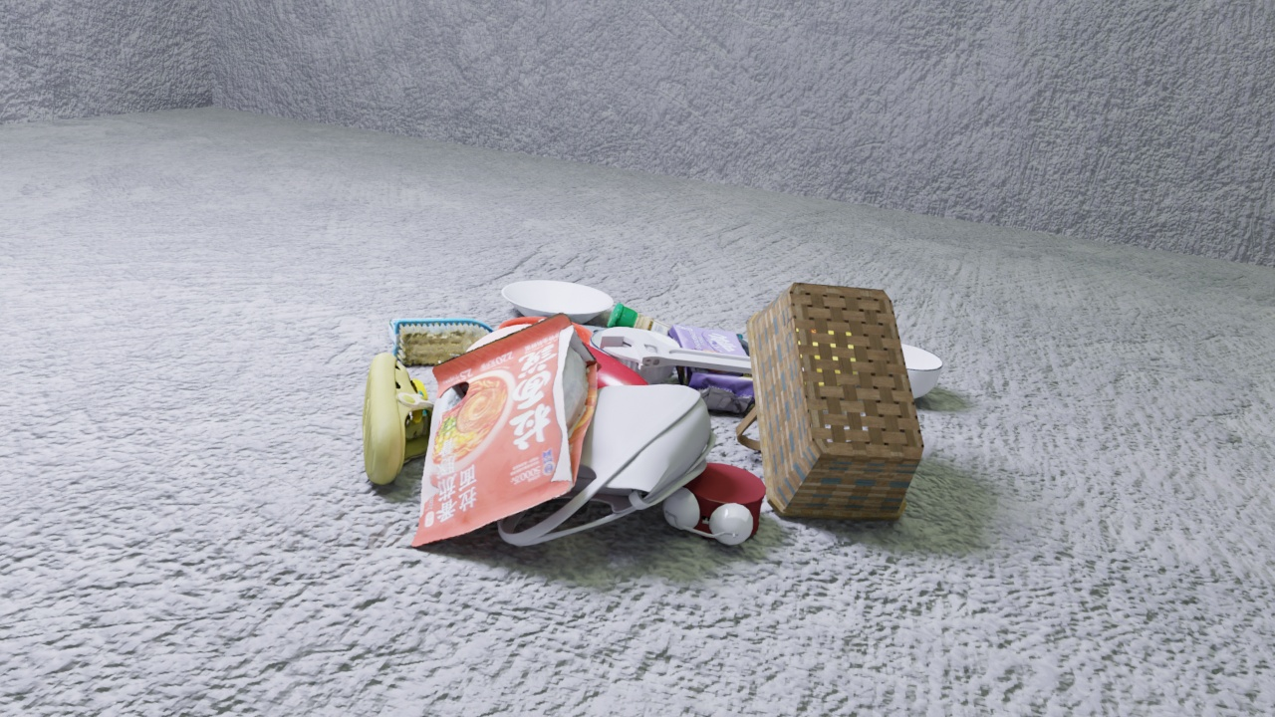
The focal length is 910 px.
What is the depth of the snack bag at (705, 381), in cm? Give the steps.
Edge pixels: (713, 329), (713, 411)
Real span across the line of sight ≈ 11.0 cm
Span in pixels = 411 - 329 = 82 px
Distance = focal length · real span / span in pixels = 910 · 11.0 / 82 = 122.1 cm
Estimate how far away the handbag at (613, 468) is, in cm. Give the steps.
Edge pixels: (657, 385), (535, 544)
Real span across the line of sight ≈ 18.9 cm
Span in pixels = √((657 - 535)² + (544 - 385)²) = 200 px
Distance = focal length · real span / span in pixels = 910 · 18.9 / 200 = 86.0 cm
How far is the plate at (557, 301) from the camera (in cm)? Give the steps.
Edge pixels: (500, 291), (612, 308)
Real span across the line of sight ≈ 17.6 cm
Span in pixels = √((612 - 500)² + (308 - 291)²) = 113 px
Distance = focal length · real span / span in pixels = 910 · 17.6 / 113 = 141.7 cm
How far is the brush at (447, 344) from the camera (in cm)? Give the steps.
Edge pixels: (390, 331), (492, 329)
Real span across the line of sight ≈ 13.5 cm
Span in pixels = √((492 - 390)² + (331 - 329)²) = 102 px
Distance = focal length · real span / span in pixels = 910 · 13.5 / 102 = 120.4 cm
